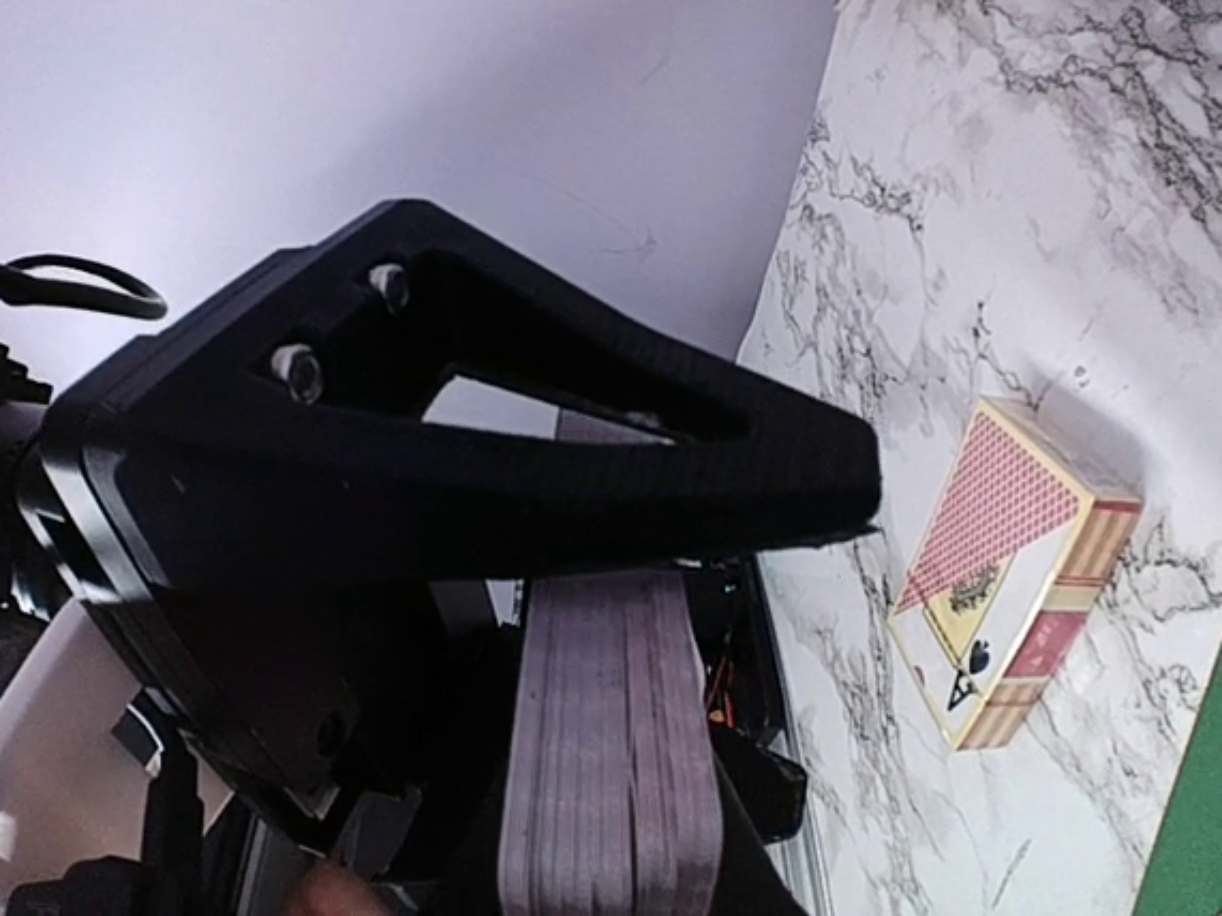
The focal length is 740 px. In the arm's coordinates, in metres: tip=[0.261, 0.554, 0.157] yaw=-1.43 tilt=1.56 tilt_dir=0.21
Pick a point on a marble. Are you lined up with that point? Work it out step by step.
Marble: pixel (1039, 215)
Going straight down, the gripper lands at: (604, 770)
Gap right in the image ~ 0.066 m
Gap up in the image ~ 0.157 m
Image right, in the arm's axes = (cos(yaw), sin(yaw)) = (cos(-1.43), sin(-1.43)) = (0.140, -0.990)
Image up, in the arm's axes = (-sin(yaw), cos(yaw)) = (0.990, 0.140)
Move = gap right * image right + gap up * image up = 0.066 * (0.140, -0.990) + 0.157 * (0.990, 0.140) = (0.165, -0.043) m
Goal = tip + move = (0.261, 0.554) + (0.165, -0.043) = (0.426, 0.511) m
Distance to move = sqrt(0.165**2 + (-0.043)**2) = 0.171 m
Lined up (within 0.02 m)? 0.171 >= 0.02, so no
